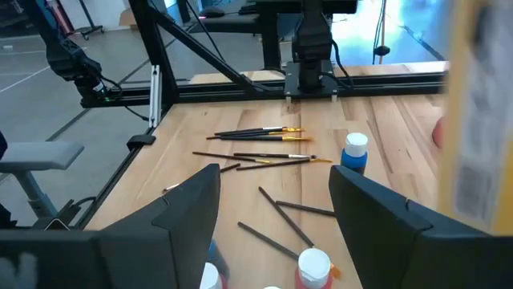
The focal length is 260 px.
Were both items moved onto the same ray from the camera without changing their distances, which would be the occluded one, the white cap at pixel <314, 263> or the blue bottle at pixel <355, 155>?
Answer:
The blue bottle.
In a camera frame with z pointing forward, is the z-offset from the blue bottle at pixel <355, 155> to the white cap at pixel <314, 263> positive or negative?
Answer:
Negative.
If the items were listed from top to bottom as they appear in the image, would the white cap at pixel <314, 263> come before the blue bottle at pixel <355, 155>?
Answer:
No.
